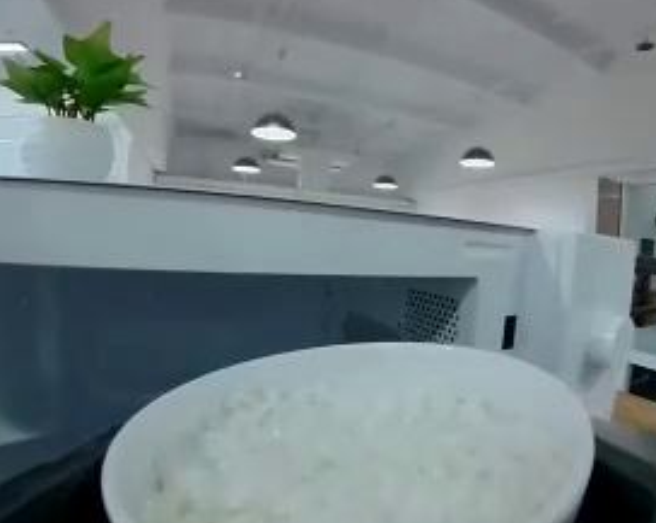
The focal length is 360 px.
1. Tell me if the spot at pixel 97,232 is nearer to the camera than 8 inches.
yes
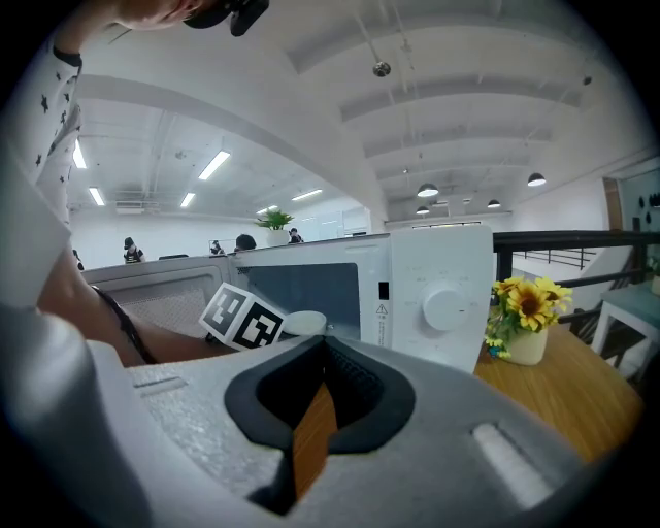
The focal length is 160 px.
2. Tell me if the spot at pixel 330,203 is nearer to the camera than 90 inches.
no
